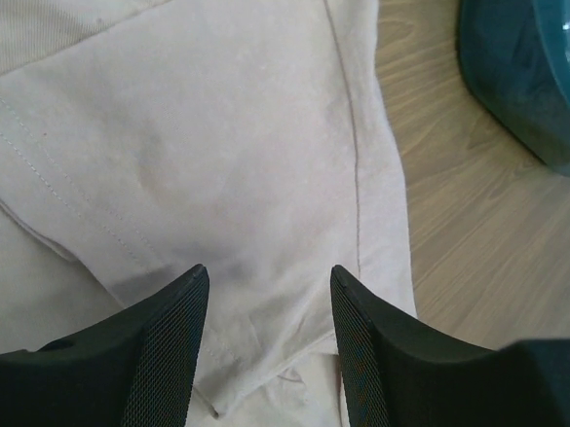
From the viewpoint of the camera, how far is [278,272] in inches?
8.29

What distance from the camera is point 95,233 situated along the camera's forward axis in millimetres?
153

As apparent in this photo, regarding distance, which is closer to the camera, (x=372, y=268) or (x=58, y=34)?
(x=58, y=34)

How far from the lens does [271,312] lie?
0.680ft

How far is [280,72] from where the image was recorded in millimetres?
202

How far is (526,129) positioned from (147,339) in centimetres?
38.3

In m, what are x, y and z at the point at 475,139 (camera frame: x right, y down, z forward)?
(0.167, -0.065, 0.336)

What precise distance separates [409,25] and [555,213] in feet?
1.13

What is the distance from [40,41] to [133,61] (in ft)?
0.11

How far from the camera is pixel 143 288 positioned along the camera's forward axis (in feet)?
0.54

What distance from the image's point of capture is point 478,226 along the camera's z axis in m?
0.35

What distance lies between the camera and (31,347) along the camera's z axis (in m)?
0.14

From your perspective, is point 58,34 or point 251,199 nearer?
point 58,34

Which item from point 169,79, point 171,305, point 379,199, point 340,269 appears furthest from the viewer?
point 379,199

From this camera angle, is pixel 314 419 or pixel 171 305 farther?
pixel 314 419

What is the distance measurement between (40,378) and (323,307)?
19.2 cm

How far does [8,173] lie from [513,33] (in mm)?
315

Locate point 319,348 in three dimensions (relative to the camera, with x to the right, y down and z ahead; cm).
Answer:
(2.0, 8.1, 22.6)

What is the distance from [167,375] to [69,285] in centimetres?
7.8

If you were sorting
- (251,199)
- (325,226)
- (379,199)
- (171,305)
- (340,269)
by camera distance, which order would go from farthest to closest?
(379,199), (325,226), (251,199), (340,269), (171,305)

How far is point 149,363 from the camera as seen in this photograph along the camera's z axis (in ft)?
0.27

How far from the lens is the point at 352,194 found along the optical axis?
23.8 cm

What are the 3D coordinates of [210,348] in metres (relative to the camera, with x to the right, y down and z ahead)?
(-0.036, 0.067, 0.185)
